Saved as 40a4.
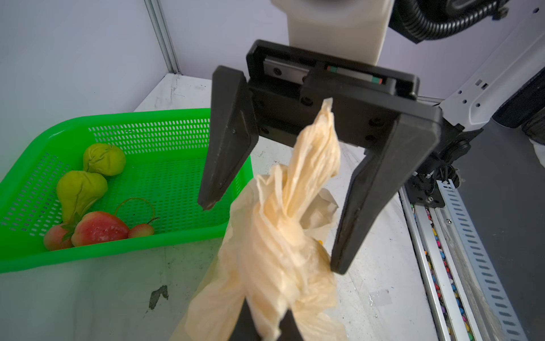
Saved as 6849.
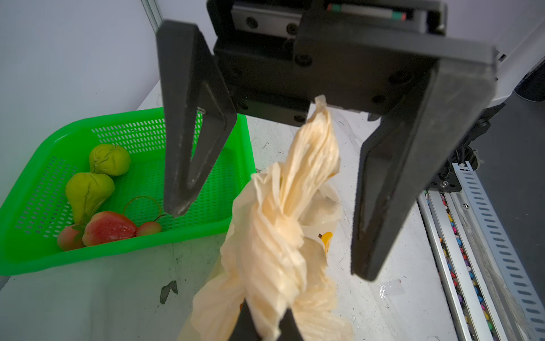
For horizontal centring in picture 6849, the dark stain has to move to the right.
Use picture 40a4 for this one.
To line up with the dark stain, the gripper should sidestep left.
